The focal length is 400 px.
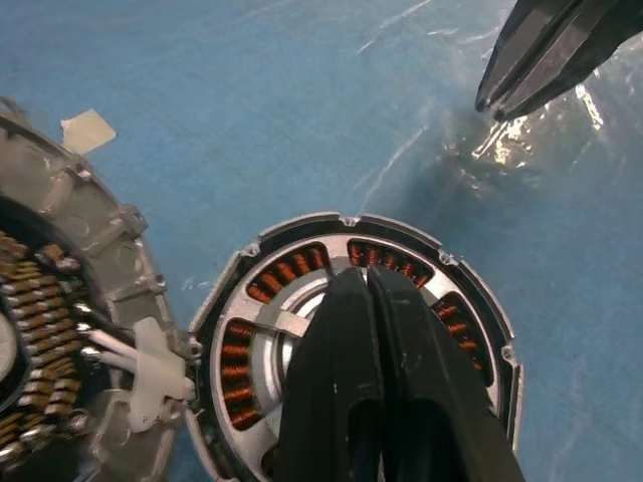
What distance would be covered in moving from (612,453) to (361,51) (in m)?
0.25

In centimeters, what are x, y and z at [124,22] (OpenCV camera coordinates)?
(-12.9, -14.6, 25.2)

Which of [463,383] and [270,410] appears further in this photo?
[270,410]

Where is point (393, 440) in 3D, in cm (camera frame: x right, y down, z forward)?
(1.1, 3.1, 6.3)

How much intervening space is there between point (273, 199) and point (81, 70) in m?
0.14

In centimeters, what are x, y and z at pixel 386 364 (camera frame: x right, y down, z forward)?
(1.1, 2.0, 6.7)

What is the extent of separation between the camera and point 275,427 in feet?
0.33

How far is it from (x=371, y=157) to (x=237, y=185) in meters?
0.07

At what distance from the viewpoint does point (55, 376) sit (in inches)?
2.85

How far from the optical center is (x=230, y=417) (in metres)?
0.10

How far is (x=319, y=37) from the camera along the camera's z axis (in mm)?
266

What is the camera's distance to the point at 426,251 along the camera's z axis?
13.0 cm

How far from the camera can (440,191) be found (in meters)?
0.20

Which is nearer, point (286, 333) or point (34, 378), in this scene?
point (34, 378)

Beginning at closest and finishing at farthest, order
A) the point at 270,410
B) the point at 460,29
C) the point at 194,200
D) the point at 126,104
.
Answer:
the point at 270,410 → the point at 194,200 → the point at 126,104 → the point at 460,29

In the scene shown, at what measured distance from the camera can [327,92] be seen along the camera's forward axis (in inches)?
9.11

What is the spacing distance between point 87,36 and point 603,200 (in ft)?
1.05

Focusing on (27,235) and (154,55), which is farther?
(154,55)

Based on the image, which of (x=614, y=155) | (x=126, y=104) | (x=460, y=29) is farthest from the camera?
(x=460, y=29)

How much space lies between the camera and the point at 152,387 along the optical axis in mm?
85

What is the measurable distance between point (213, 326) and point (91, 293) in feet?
0.11

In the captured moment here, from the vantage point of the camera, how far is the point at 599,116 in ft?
0.85

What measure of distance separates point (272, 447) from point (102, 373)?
0.142 ft
